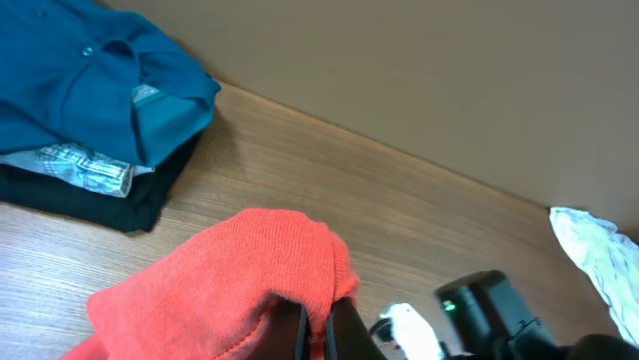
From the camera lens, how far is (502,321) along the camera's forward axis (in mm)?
275

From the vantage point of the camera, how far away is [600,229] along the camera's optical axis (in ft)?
2.405

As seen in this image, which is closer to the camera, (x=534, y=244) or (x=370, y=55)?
(x=370, y=55)

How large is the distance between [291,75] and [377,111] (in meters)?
0.162

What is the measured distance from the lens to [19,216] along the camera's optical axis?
1.205ft

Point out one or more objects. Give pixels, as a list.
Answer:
- red cloth [231,285]

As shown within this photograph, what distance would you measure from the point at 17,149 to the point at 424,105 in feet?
1.770

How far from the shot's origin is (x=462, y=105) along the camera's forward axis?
1.728 feet

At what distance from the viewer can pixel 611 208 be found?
0.701 m

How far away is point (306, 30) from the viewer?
1.501ft

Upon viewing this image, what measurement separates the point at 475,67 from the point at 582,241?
1.707ft

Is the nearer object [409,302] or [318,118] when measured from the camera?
[409,302]

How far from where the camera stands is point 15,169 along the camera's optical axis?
0.360 meters

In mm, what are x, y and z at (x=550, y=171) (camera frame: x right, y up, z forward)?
(451, 18, 628)

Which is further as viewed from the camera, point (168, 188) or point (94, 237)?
point (168, 188)

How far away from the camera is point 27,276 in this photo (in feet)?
1.132

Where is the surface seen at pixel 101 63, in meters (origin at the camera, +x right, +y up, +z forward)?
(-0.256, 0.138, 0.376)

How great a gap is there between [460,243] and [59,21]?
26.61 inches
